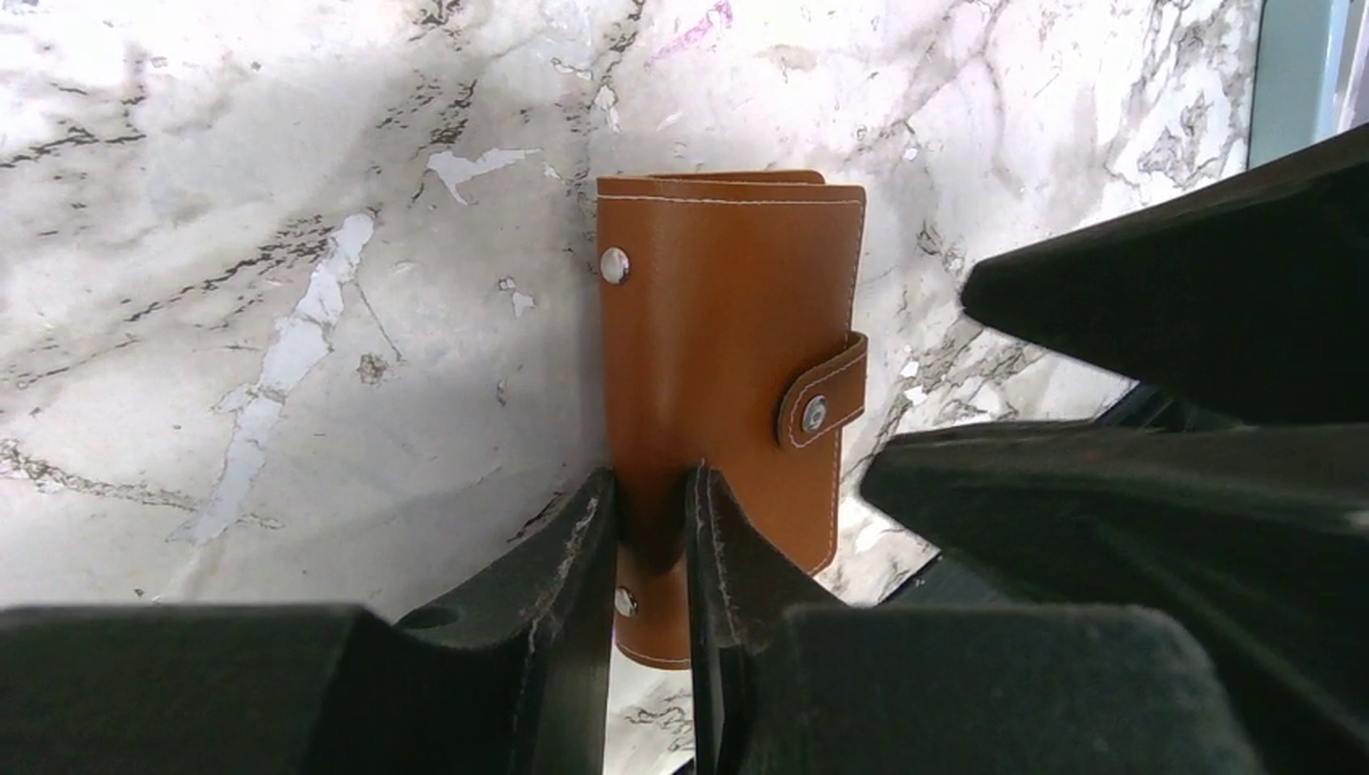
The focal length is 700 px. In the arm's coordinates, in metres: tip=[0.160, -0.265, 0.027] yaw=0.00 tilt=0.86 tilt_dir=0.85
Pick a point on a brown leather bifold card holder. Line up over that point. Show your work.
Brown leather bifold card holder: pixel (727, 323)
Where the gripper would land: (657, 484)
Error right in the image ≈ 0.011 m
Error up in the image ≈ 0.034 m
Image right, in the arm's axes = (cos(yaw), sin(yaw)) = (cos(0.00), sin(0.00)) = (1.000, 0.000)
Image up, in the arm's axes = (-sin(yaw), cos(yaw)) = (0.000, 1.000)
Move = error right * image right + error up * image up = 0.011 * (1.000, 0.000) + 0.034 * (0.000, 1.000) = (0.011, 0.034) m
Goal = tip + move = (0.160, -0.265) + (0.011, 0.034) = (0.171, -0.231) m
Distance to move = sqrt(0.011^2 + 0.034^2) = 0.036 m
Already lined up (within 0.02 m)? 0.036 >= 0.02, so no
